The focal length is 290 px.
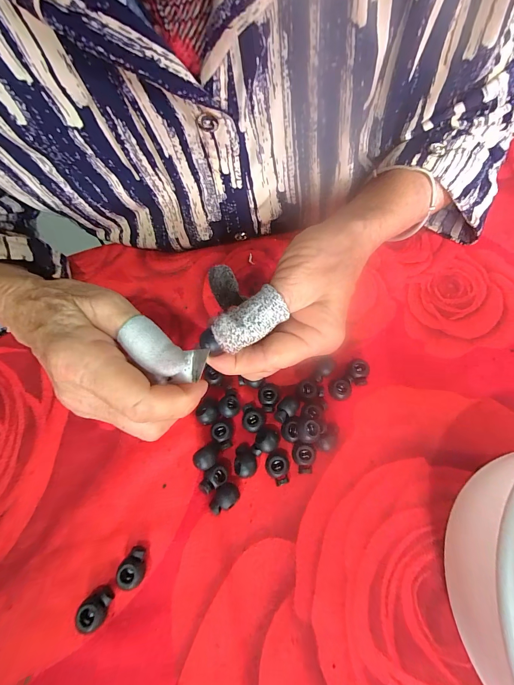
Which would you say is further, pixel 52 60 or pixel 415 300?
pixel 415 300

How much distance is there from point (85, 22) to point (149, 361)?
0.148 meters

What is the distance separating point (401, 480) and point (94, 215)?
0.299 meters

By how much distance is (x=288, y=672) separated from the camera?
0.494 feet

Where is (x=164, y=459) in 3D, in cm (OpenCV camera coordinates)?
(-6.2, 7.8, 19.2)

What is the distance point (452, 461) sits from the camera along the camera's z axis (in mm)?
184

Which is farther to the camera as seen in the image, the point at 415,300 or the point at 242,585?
the point at 415,300

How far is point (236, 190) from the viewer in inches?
8.31

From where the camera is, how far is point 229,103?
0.163 meters

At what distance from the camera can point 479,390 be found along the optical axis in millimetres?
204

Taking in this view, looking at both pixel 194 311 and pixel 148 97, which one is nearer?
pixel 148 97

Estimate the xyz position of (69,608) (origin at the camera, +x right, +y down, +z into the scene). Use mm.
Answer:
(-107, 152, 164)

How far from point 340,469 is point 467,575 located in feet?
0.246

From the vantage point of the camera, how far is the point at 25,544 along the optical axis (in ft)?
0.579

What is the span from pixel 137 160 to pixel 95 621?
0.894ft

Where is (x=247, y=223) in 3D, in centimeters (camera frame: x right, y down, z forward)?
(-0.8, -9.8, 23.6)

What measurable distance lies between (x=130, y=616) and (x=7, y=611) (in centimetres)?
7.0

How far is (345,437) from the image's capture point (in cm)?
19.8

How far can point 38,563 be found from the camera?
0.564ft

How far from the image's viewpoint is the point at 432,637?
0.152 m

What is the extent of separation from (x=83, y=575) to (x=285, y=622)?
0.121 meters
